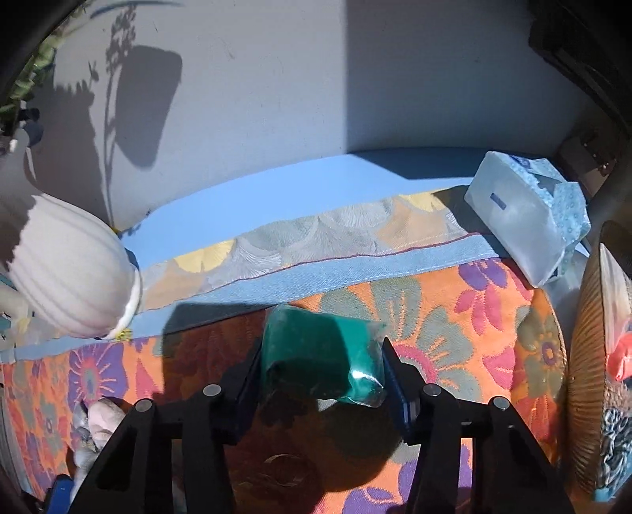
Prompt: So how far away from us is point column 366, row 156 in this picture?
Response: Approx. 213 mm

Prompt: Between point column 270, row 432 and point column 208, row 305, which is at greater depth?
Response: Point column 208, row 305

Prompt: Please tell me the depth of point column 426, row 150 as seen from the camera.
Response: Approx. 216 mm

